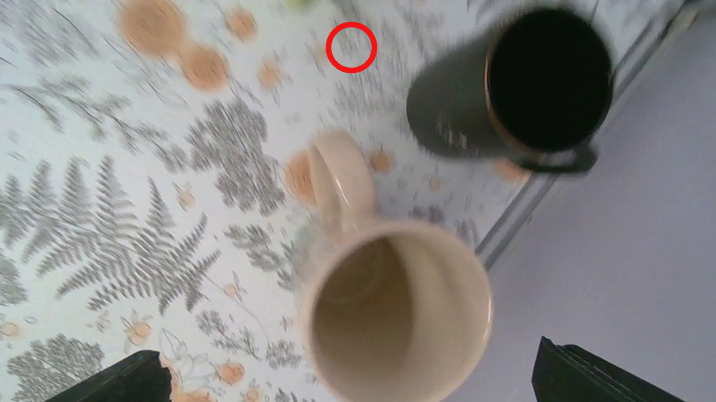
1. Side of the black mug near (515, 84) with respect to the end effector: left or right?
right
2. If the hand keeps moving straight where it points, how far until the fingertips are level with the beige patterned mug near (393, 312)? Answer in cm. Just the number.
14.1
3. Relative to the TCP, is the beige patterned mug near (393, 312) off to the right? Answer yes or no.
Yes
